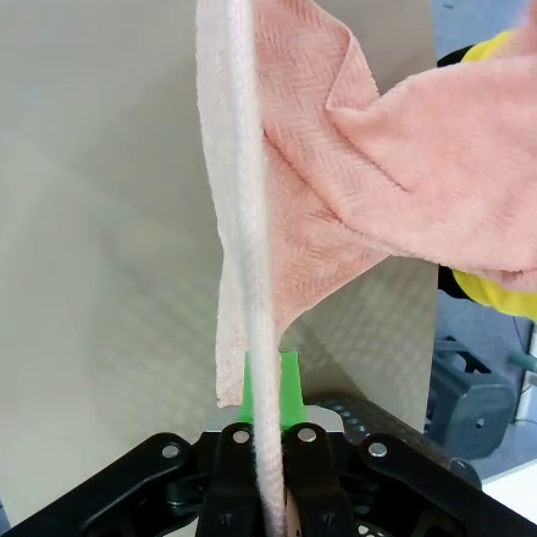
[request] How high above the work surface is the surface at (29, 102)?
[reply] 0.0 centimetres
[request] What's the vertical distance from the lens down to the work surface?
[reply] 47.4 centimetres
